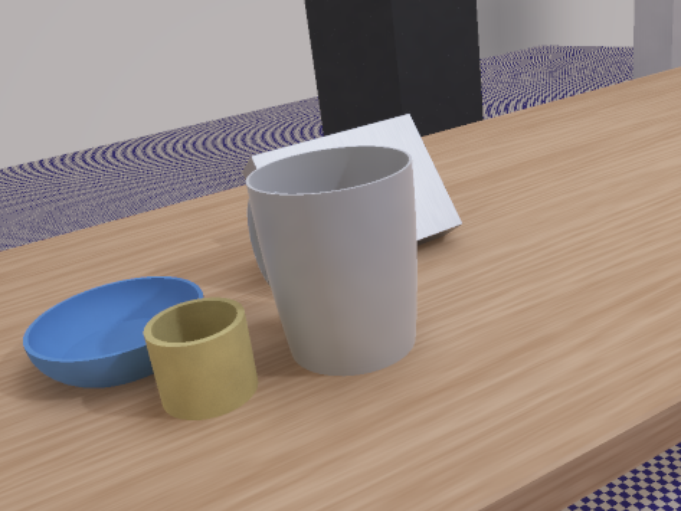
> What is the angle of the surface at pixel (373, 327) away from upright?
6 deg.
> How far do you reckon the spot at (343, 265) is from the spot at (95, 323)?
23 cm.
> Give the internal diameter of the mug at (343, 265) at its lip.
10 cm.
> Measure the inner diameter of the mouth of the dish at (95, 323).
12 cm.
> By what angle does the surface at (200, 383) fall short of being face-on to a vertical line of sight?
90 deg.
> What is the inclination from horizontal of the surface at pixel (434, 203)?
56 deg.
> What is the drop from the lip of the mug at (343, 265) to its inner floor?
11 cm.
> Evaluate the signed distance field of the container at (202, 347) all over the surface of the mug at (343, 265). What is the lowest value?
2 cm.
